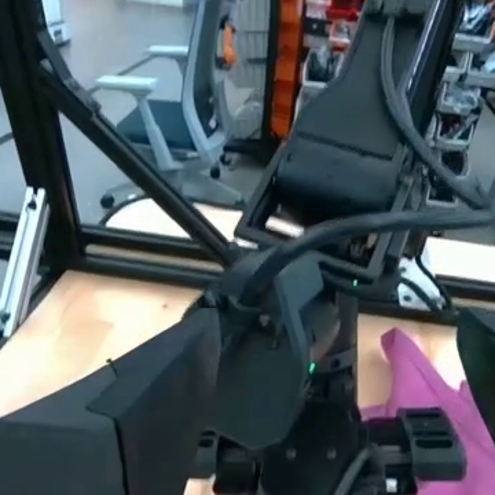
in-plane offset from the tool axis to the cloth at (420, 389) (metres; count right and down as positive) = 0.098, 0.199
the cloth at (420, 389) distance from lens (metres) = 0.397
